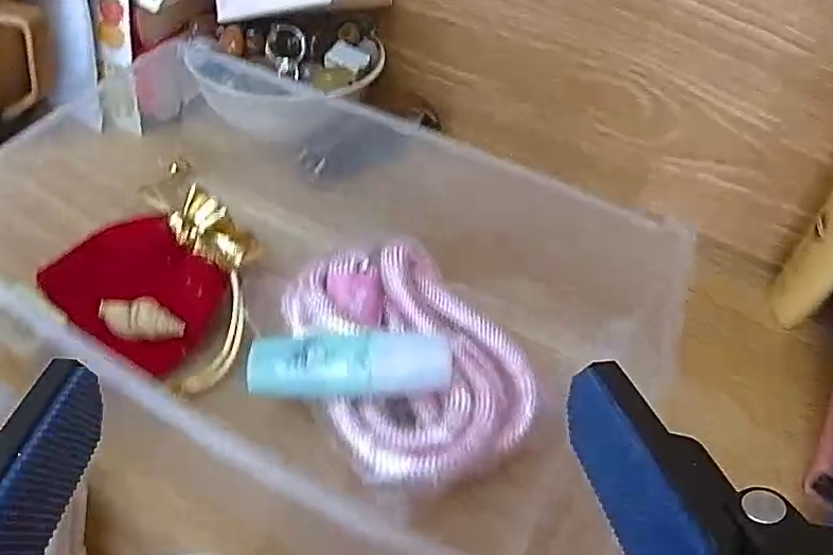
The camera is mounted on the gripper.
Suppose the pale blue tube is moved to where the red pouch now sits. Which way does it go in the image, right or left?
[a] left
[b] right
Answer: [a] left
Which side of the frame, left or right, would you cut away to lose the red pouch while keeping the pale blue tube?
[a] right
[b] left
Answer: [b] left
